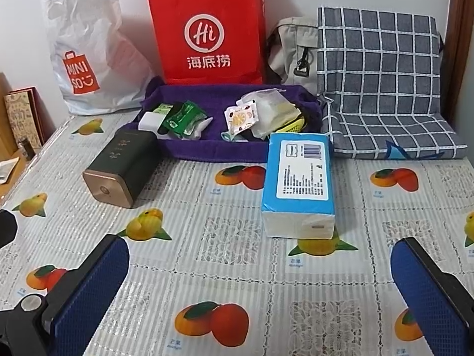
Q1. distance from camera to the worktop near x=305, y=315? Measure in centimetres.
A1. I'd estimate 30.6 cm.

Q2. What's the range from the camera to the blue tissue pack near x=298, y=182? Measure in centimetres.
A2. Its depth is about 39.4 cm.

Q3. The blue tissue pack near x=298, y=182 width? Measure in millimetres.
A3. 89 mm

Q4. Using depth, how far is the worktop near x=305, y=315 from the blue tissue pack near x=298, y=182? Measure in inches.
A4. Close to 6.6 in.

